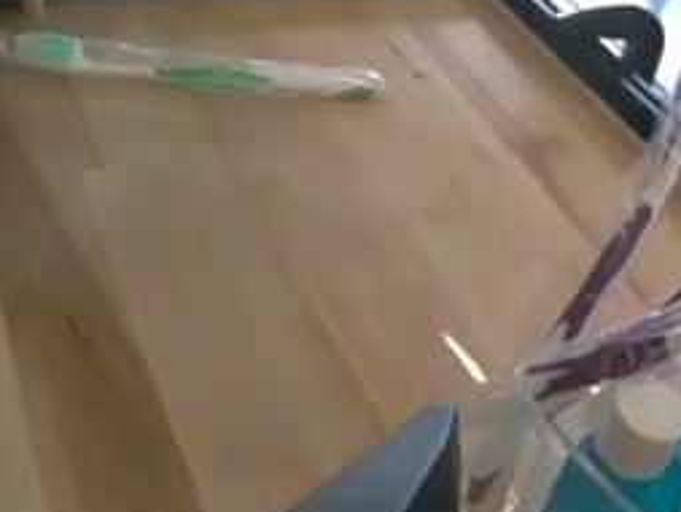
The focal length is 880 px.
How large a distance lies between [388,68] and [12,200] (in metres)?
0.234

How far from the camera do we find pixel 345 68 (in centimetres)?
53.7

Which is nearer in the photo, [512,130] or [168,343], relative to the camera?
[168,343]

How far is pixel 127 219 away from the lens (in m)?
0.415

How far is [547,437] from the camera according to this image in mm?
254

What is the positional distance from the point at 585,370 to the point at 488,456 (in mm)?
70

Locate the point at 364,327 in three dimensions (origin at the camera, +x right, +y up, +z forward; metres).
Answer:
(0.012, -0.031, 0.381)

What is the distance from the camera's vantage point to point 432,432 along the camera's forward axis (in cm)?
9.4

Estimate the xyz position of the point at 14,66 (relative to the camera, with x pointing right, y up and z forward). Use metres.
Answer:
(-0.162, 0.097, 0.495)

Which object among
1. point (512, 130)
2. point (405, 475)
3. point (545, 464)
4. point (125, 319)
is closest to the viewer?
point (405, 475)

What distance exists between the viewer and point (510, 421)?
0.275m

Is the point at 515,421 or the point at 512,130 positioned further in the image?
the point at 512,130

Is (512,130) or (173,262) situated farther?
(512,130)

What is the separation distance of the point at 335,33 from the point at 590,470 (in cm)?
39.3

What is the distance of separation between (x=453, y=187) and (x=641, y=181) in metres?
0.178

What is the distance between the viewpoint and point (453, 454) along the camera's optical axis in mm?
97

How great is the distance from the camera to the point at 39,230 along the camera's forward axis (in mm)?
404

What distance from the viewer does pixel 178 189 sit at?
1.429 ft

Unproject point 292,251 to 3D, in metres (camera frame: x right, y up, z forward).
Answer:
(-0.020, 0.002, 0.411)

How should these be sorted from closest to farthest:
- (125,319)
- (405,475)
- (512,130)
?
1. (405,475)
2. (125,319)
3. (512,130)

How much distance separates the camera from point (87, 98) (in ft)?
1.582

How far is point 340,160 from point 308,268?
0.085 metres

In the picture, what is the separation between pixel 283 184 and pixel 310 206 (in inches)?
0.79
